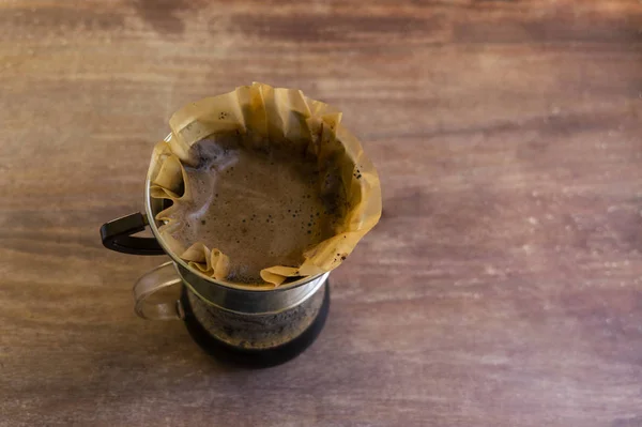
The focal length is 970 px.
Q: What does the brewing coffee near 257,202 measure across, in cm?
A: 9.7 cm
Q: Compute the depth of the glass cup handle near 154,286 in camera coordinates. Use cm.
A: 58.3 cm
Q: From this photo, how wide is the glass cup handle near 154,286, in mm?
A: 28 mm
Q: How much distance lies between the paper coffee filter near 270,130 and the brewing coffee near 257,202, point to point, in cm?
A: 4.5 cm
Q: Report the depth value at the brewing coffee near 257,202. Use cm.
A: 57.3 cm
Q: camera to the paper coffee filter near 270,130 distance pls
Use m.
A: 0.582 m
